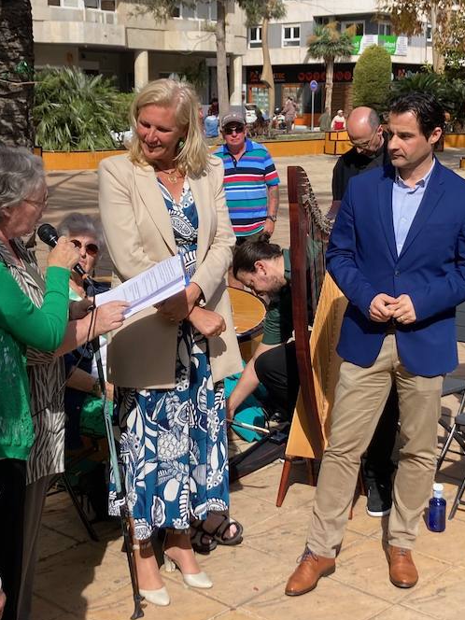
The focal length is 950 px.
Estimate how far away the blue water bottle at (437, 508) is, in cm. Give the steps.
Opposite edges: (440, 483), (434, 533)
True size ≈ 24.2 cm
Size in pixels = √((440 - 434)² + (533 - 483)²) = 50 px
Depth = focal length × true size / size in pixels = 950 × 24.2 / 50 = 459.8 cm
